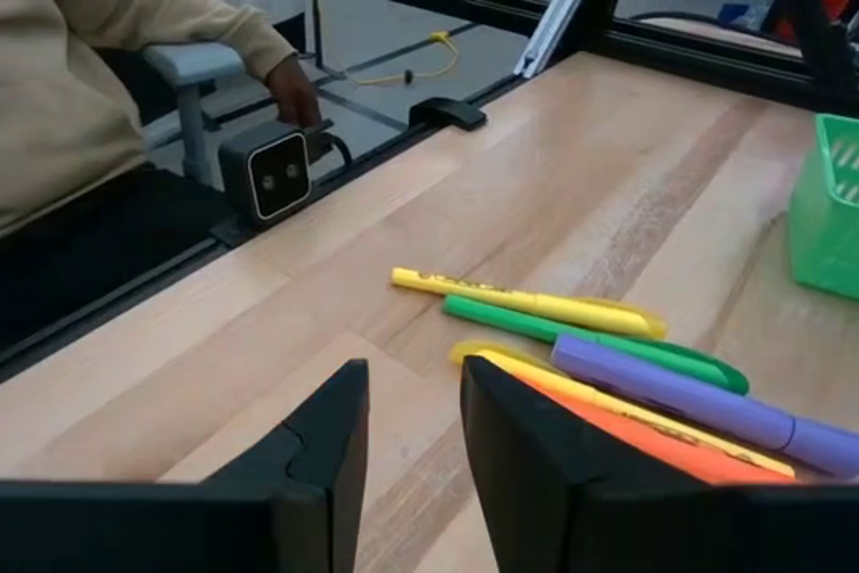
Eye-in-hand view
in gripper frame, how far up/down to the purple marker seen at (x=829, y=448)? The gripper should go 2.8 inches down.
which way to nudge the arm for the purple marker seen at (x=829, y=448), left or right I'm going with right.
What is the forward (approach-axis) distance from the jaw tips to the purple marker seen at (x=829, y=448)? It's 2.7 inches.
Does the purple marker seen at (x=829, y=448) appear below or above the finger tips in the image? The purple marker seen at (x=829, y=448) appears below the finger tips in the image.
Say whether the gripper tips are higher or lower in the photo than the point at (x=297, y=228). The gripper tips are lower in the photo.
